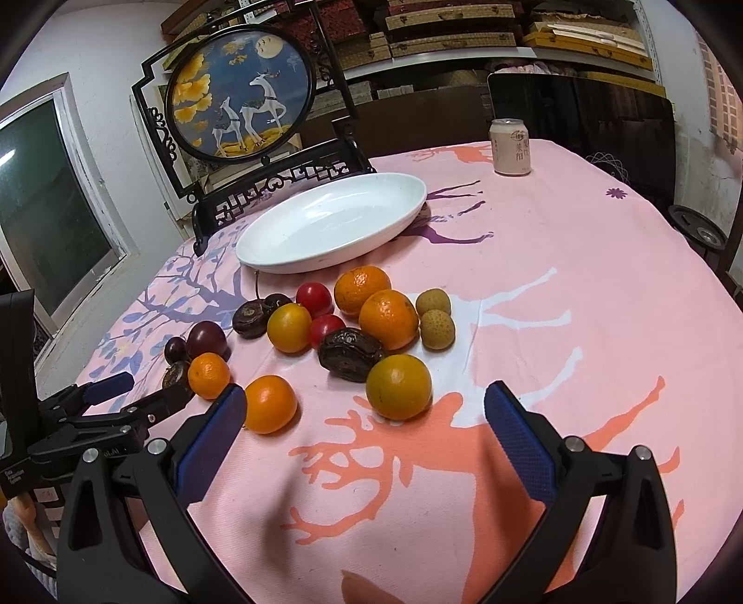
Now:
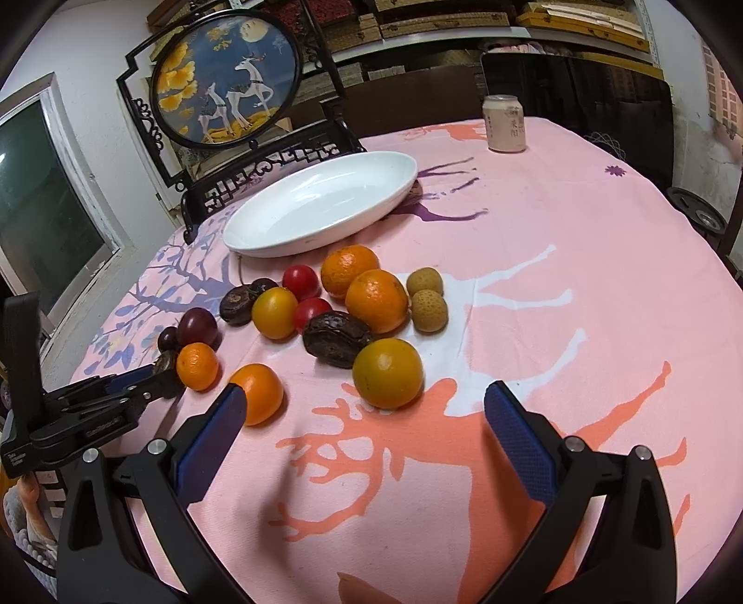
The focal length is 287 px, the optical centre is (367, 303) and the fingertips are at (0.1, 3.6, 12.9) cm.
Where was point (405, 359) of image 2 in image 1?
[415, 374]
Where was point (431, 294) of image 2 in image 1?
[439, 314]
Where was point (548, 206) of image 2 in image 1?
[550, 230]
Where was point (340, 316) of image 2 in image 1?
[355, 333]
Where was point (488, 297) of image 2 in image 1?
[492, 317]
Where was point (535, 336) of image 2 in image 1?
[535, 354]
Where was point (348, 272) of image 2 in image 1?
[361, 291]
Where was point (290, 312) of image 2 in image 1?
[305, 327]
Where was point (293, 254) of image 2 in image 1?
[306, 271]
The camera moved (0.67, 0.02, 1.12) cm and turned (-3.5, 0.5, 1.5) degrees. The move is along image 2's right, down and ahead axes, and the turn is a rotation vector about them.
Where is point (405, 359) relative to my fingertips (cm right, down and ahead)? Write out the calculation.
In image 1: (415, 374)
Lens distortion: small
Corrected for the turn = (415, 374) rotated by (3.5, -0.5, -1.5) degrees = (413, 354)
Shift in x = 413 - 405 = 8 px, too small to triangulate
Depth ≈ 13.6 cm
Right of the camera = (x - centre x) · depth / focal length = (405 - 367) · 13.6 / 287 = 1.8 cm
Down from the camera = (y - centre y) · depth / focal length = (359 - 303) · 13.6 / 287 = 2.7 cm
From the fingertips = (right, down, depth) - fingertips = (1.8, 2.7, 13.6) - (0.1, 3.6, 12.9) = (1.7, -0.9, 0.7) cm
Between the fingers? maybe
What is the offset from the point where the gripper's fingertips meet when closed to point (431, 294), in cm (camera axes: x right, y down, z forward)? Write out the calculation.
In image 1: (439, 314)
Lens distortion: small
Corrected for the turn = (439, 314) rotated by (3.5, -0.5, -1.5) degrees = (436, 295)
Shift in x = 436 - 431 = 5 px, too small to triangulate
Depth ≈ 17.1 cm
Right of the camera = (x - centre x) · depth / focal length = (431 - 367) · 17.1 / 287 = 3.8 cm
Down from the camera = (y - centre y) · depth / focal length = (294 - 303) · 17.1 / 287 = -0.5 cm
From the fingertips = (right, down, depth) - fingertips = (3.8, -0.5, 17.1) - (0.1, 3.6, 12.9) = (3.7, -4.1, 4.2) cm
Between the fingers? no
